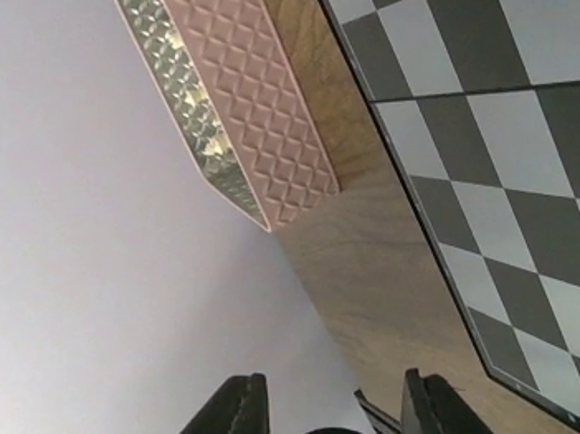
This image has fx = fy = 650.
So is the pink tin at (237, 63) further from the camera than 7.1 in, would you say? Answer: Yes
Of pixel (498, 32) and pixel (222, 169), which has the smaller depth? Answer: Pixel (498, 32)
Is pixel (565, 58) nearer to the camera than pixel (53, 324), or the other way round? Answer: Pixel (565, 58)
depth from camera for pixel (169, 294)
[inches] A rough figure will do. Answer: 28 in
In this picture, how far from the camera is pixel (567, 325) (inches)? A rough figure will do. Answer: 8 in
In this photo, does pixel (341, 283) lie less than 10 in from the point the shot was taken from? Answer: No
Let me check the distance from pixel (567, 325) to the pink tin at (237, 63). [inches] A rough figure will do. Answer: 9 in
